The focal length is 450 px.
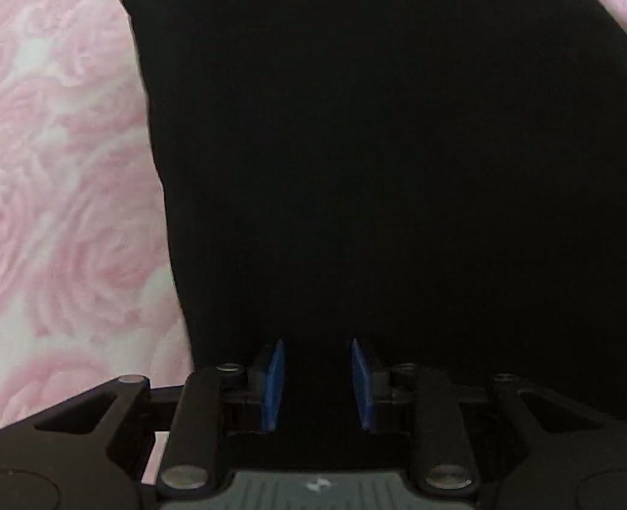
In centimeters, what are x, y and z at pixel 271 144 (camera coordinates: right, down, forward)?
(-1.6, -4.2, 16.9)

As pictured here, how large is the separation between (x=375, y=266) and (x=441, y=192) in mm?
35

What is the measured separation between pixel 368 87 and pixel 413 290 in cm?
7.9

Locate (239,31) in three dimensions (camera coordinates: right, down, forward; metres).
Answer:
(-0.034, -0.101, 0.186)

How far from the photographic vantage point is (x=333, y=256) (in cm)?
15.6

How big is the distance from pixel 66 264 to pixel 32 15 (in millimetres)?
316

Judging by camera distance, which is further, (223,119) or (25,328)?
(25,328)

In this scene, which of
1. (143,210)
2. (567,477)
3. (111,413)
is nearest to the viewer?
(567,477)

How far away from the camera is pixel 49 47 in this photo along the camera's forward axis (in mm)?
319

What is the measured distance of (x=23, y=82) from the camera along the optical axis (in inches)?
12.37

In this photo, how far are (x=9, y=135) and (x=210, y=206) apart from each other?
252mm

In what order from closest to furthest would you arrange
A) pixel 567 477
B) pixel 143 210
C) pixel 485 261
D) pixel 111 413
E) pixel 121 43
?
pixel 567 477
pixel 111 413
pixel 485 261
pixel 143 210
pixel 121 43

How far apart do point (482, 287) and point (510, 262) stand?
1.4 centimetres

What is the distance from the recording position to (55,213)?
0.249 metres

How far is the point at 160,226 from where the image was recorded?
0.733ft

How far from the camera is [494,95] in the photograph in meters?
0.156

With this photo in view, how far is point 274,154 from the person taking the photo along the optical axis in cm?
16.8

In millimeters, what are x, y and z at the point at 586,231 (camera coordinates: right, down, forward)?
(97, -8, 141)

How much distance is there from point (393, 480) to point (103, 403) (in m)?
0.057

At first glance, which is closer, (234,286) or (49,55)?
(234,286)

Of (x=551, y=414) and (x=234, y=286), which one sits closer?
(x=551, y=414)

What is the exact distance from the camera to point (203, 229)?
0.550 ft

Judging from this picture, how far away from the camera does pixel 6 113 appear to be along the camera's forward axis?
1.007ft
